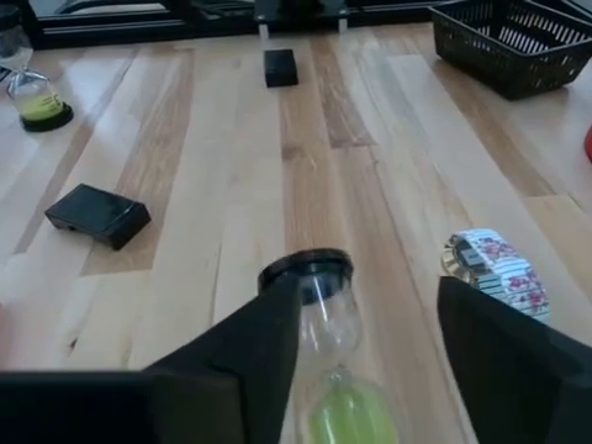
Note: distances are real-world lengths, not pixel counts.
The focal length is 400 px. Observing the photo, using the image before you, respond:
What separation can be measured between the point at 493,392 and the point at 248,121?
0.35 meters

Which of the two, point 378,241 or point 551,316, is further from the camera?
point 378,241

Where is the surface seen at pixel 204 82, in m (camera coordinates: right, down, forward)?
(-0.101, -0.156, 0.460)

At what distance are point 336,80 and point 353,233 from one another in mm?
233

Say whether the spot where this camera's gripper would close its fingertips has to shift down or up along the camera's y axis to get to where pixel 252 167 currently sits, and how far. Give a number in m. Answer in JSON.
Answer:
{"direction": "up", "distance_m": 0.065}

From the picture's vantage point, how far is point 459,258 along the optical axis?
0.24 meters

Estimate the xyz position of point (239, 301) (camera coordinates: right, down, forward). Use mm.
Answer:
(-33, 48, 243)

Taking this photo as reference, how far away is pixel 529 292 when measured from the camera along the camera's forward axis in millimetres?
190

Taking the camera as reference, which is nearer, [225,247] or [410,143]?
[225,247]

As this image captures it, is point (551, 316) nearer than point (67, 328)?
Yes

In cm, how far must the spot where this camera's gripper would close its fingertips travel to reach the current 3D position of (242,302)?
14.8

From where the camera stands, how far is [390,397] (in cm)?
19.3

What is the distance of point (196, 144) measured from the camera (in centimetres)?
37.0

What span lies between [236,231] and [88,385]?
0.25 m

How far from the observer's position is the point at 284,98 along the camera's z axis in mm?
421

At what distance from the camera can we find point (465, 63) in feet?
1.39

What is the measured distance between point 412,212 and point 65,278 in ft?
0.77

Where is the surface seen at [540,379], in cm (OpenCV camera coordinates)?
(3.8, 2.4, 5.8)

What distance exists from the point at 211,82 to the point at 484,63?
292 millimetres

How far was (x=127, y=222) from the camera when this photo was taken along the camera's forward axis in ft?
0.93

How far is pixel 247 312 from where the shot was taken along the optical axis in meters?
0.08

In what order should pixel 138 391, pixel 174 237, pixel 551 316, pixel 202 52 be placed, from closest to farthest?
pixel 138 391 → pixel 551 316 → pixel 174 237 → pixel 202 52

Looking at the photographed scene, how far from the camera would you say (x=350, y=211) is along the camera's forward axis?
0.29 meters

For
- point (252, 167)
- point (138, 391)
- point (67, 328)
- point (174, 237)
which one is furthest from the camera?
point (252, 167)

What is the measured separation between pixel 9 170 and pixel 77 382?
400 mm

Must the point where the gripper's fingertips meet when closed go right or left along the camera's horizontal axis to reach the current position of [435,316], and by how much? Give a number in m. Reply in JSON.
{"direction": "right", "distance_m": 0.059}

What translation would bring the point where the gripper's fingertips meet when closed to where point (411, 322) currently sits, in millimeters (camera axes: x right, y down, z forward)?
(44, 37, 114)
